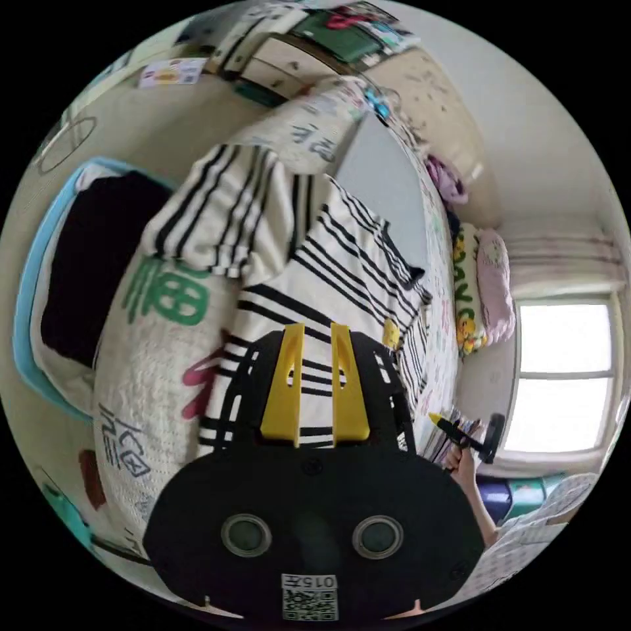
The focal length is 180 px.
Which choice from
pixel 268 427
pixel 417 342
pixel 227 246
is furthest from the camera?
pixel 417 342

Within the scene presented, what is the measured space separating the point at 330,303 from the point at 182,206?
0.22 metres

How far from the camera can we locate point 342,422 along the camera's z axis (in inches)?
2.54

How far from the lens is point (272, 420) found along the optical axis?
6.5 centimetres

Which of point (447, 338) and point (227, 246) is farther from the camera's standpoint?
point (447, 338)

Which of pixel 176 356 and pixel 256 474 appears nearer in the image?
pixel 256 474

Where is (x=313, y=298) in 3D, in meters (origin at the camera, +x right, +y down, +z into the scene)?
(-0.006, -0.029, 0.229)

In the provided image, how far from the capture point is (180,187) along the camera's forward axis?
13.9 cm

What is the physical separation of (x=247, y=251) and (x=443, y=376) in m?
0.96

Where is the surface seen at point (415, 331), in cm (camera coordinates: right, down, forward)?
(25.8, 2.6, 45.2)

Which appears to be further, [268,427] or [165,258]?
[165,258]

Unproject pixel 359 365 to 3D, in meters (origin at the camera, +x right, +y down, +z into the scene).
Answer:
(0.020, 0.022, 0.089)

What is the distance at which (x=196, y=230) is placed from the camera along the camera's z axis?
0.15 metres

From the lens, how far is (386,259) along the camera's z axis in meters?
0.35

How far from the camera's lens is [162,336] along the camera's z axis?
0.414ft

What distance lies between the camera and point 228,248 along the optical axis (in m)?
0.17

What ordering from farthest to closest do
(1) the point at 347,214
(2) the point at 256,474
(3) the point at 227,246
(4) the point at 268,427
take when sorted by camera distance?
(1) the point at 347,214 > (3) the point at 227,246 > (4) the point at 268,427 > (2) the point at 256,474

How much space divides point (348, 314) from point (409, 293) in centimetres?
24.2

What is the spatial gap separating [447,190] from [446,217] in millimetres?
223

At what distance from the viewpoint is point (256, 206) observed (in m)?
0.19

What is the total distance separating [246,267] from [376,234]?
0.27 meters

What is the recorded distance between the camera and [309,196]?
0.24 meters

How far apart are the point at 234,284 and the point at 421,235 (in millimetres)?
659
